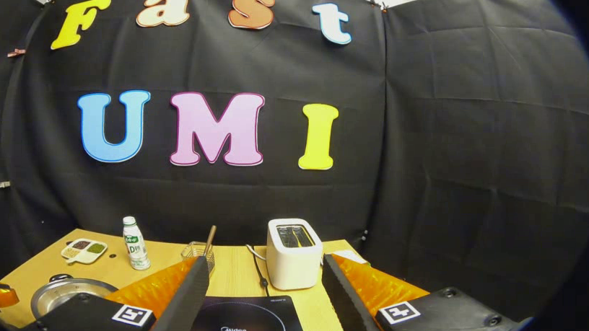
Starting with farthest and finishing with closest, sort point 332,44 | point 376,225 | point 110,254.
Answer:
1. point 376,225
2. point 332,44
3. point 110,254

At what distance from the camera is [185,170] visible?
2.778 ft

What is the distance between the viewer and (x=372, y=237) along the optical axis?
45.44 inches

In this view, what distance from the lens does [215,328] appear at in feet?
1.122

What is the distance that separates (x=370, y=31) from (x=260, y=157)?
102.8 centimetres

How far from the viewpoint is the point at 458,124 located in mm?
802

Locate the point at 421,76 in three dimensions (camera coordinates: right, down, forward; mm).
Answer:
(651, -488, 949)

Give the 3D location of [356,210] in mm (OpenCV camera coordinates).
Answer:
(322, 265, 1143)

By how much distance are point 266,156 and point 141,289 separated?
875 millimetres

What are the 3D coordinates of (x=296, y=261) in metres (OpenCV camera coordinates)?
(0.011, 0.273, 0.536)

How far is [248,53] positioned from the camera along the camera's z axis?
2.828 feet

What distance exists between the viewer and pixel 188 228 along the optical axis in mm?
885

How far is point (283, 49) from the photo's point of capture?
91.1 centimetres

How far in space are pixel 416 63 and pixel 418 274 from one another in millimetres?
1177

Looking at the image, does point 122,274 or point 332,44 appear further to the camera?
point 332,44

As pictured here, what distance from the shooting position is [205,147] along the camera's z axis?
2.822 ft

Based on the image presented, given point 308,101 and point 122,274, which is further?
point 308,101

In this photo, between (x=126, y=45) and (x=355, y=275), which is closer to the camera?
(x=355, y=275)

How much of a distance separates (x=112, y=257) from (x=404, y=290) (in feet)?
2.839

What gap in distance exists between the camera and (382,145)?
114.8cm

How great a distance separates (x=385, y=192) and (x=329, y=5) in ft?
3.846

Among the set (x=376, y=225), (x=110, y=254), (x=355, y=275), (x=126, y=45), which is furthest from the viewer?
(x=376, y=225)

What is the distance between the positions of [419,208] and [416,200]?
48 millimetres
